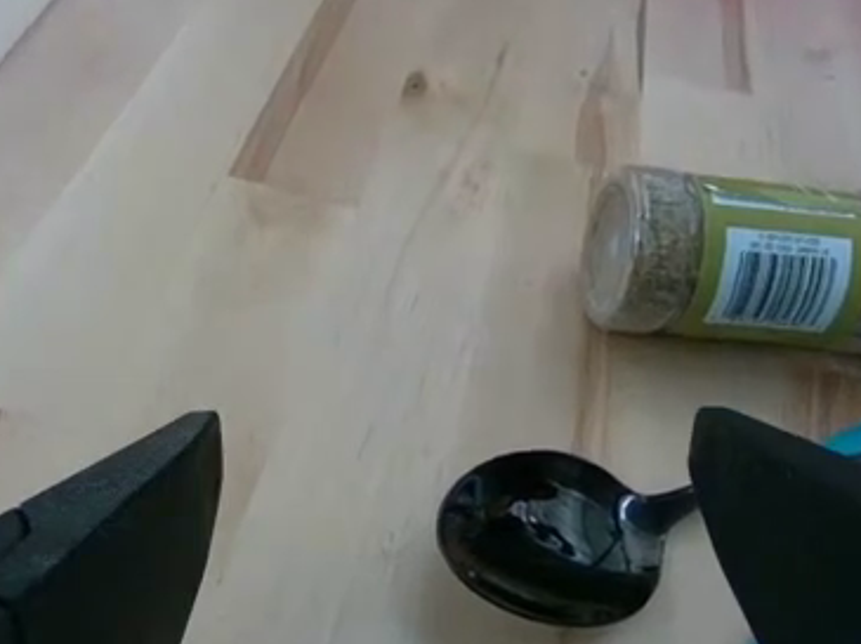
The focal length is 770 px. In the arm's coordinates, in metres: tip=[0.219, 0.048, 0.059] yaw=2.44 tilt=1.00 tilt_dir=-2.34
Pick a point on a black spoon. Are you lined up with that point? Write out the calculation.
Black spoon: at (546, 541)
Spot straight below the gripper: (404, 599)
Gap right in the picture: about 0.027 m
Gap up in the picture: about 0.004 m
Picture right, in the arm's axes = (cos(yaw), sin(yaw)) = (cos(2.44), sin(2.44)) = (-0.764, 0.645)
Picture up, in the arm's axes = (-sin(yaw), cos(yaw)) = (-0.645, -0.764)
Move = gap right * picture right + gap up * picture up = 0.027 * (-0.764, 0.645) + 0.004 * (-0.645, -0.764) = (-0.023, 0.014) m
Goal = tip + move = (0.219, 0.048) + (-0.023, 0.014) = (0.196, 0.062) m
Length of the move = sqrt((-0.023)^2 + 0.014^2) = 0.027 m
Lined up (within 0.02 m)? 0.027 >= 0.02, so no
